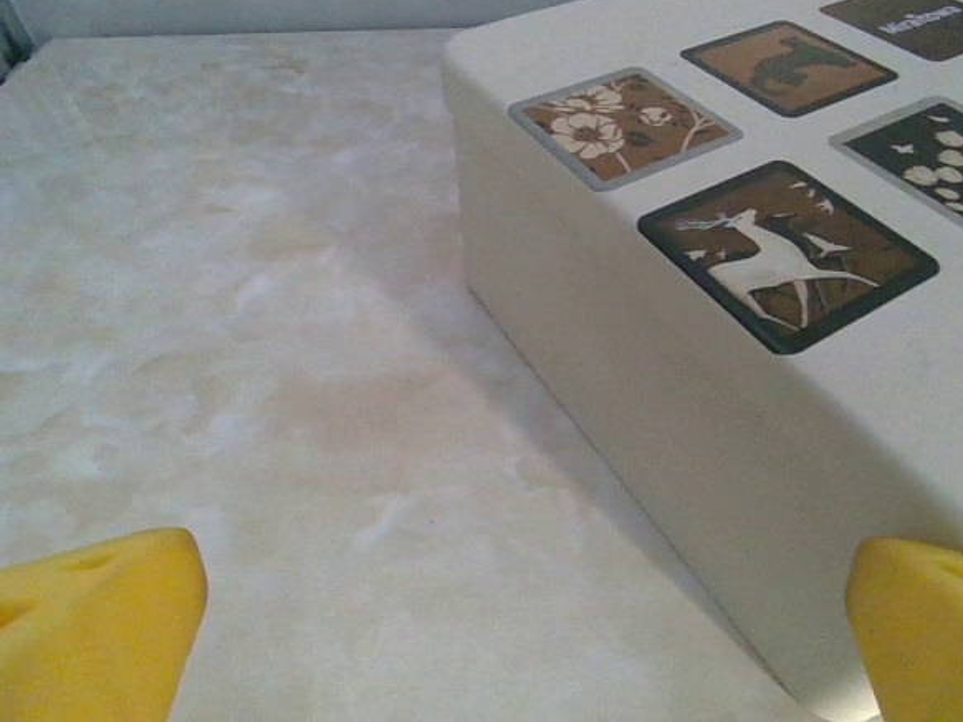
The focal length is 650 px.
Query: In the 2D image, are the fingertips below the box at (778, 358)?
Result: Yes.
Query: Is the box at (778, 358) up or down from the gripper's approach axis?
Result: up
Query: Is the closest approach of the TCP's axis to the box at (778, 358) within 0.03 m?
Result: No.
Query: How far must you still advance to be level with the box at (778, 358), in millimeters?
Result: 20
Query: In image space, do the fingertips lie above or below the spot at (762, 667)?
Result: Above.
